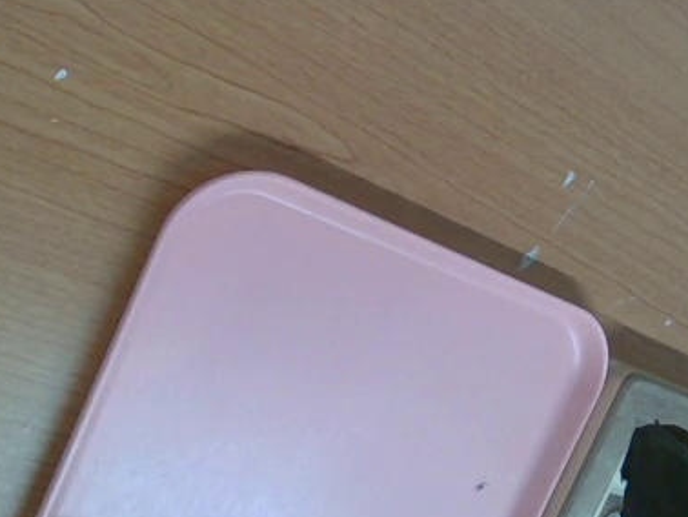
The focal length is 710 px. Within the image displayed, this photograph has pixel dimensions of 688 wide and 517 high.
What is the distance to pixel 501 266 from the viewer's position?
31.2 centimetres

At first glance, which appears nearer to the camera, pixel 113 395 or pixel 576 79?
pixel 113 395

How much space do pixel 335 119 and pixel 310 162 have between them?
1.8cm

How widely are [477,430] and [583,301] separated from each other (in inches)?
3.03

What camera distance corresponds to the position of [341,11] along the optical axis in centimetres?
24.7

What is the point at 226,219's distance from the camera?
0.808 ft

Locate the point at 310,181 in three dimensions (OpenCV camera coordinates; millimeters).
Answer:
(-13, -29, 261)

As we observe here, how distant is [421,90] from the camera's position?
270 mm

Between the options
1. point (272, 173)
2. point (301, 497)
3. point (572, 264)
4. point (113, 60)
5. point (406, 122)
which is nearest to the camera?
point (113, 60)

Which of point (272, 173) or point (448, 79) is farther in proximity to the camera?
point (448, 79)

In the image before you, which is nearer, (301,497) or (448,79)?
(448,79)

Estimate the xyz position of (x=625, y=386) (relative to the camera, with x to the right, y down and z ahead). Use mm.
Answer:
(125, 57, 331)

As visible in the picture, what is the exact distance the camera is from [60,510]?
0.250 m

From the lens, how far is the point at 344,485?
30.3cm

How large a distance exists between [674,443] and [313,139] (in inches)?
7.39

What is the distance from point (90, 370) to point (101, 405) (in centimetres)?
1.3

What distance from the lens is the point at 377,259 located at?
0.279 m

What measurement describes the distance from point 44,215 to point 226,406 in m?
0.098

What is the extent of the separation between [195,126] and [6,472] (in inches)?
5.33

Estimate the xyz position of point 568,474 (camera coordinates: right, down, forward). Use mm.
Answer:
(102, 98, 339)

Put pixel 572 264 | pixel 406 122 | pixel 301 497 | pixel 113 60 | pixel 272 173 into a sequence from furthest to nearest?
pixel 572 264 > pixel 301 497 > pixel 406 122 > pixel 272 173 > pixel 113 60

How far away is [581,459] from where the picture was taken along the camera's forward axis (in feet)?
1.102

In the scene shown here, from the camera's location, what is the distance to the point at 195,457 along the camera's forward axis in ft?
0.880
